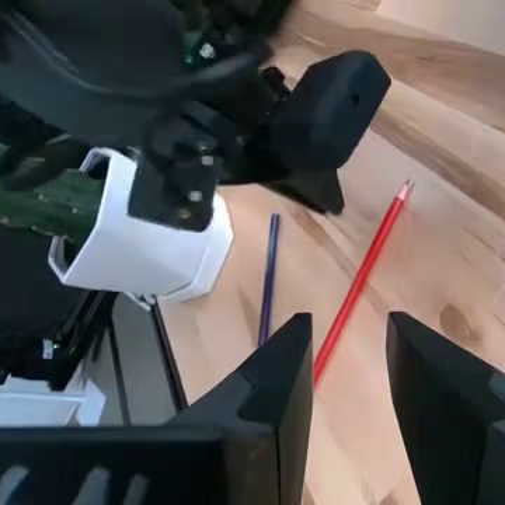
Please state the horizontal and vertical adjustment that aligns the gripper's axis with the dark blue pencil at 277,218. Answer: Left: 4.4cm; down: 6.6cm
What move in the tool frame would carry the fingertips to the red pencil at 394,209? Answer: Right: 5.0cm; down: 3.1cm; forward: 22.7cm
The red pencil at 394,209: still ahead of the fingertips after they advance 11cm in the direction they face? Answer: Yes
